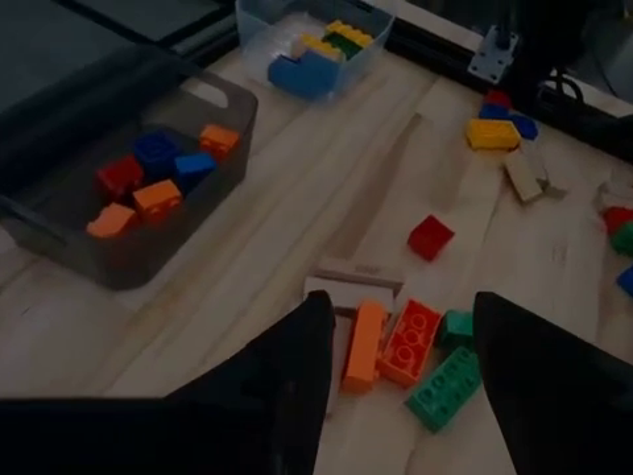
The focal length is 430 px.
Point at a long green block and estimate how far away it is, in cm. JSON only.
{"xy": [455, 323], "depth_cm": 34.7}
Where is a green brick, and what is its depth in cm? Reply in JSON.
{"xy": [441, 395], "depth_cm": 32.1}
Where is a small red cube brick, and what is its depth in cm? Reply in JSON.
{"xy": [429, 238], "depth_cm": 40.8}
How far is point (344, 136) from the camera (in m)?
0.505
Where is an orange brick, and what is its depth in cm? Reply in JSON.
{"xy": [359, 374], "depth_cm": 30.4}
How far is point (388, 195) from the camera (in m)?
0.462
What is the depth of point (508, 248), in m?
0.457
